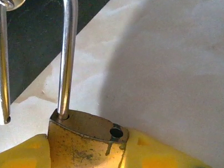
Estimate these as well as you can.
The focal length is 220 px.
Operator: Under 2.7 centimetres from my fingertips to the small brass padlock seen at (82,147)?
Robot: Yep
